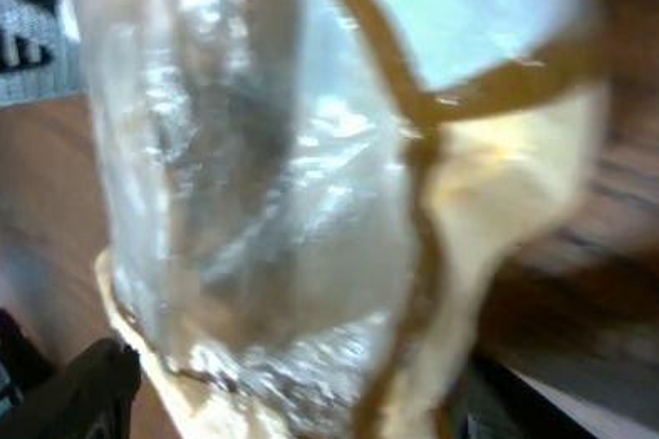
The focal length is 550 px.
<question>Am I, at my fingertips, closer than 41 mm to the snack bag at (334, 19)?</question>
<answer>No</answer>
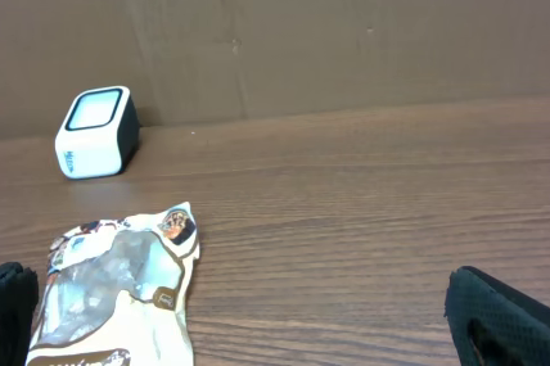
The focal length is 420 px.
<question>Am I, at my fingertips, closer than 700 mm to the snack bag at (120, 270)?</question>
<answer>Yes</answer>
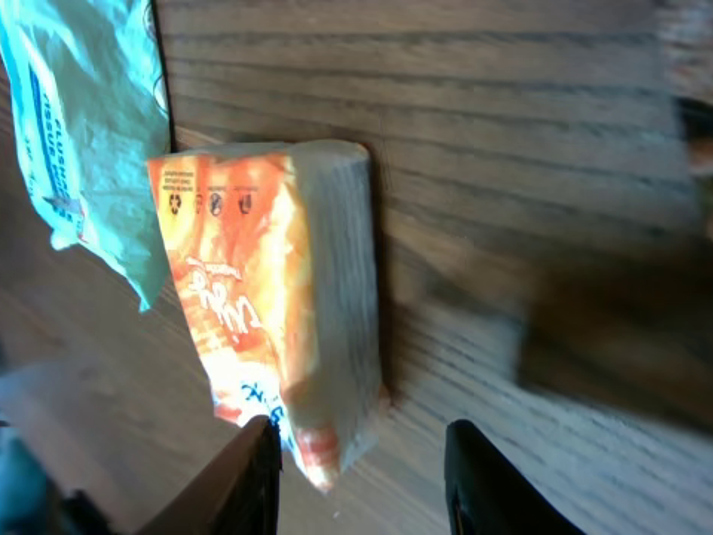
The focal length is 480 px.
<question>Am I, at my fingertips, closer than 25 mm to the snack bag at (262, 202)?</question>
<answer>No</answer>
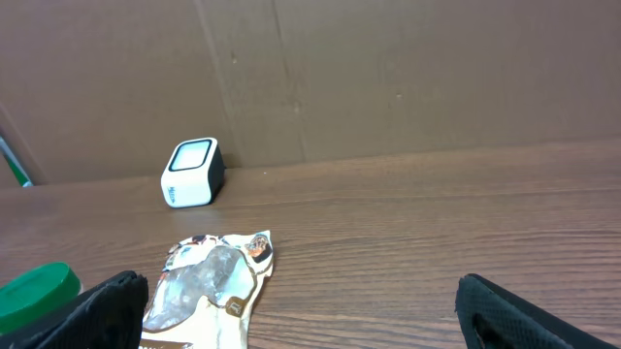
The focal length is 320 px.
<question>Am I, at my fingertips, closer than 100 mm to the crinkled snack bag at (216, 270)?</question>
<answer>No</answer>
